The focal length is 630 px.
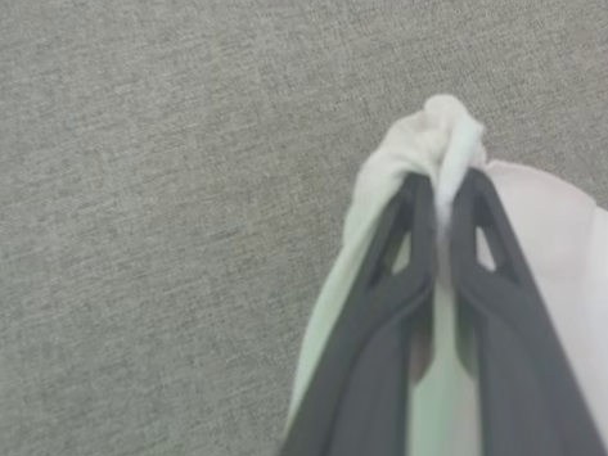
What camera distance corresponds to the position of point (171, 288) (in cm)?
19.4

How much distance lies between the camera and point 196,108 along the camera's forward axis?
20.5 cm

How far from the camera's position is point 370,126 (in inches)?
7.68

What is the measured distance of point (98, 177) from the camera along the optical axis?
0.205m

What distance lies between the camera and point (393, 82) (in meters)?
0.197

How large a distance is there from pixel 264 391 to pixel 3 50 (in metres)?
0.136

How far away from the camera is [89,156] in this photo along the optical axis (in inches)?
8.13

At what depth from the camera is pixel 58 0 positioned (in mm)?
223

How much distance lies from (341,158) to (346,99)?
2.0cm

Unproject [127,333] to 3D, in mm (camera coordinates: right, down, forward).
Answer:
(-46, 28, 194)

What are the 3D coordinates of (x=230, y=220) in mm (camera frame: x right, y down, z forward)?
(-21, -3, 196)

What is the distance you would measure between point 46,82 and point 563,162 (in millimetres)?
163

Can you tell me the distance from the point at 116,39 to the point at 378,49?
0.274 ft

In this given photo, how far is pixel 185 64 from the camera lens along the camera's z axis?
209 mm

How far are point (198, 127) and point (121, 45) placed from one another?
3.9 cm

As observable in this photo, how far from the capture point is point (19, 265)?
20.3 cm

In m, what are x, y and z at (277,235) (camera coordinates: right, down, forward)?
(-0.007, 0.002, 0.193)

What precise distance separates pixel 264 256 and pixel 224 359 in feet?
0.097
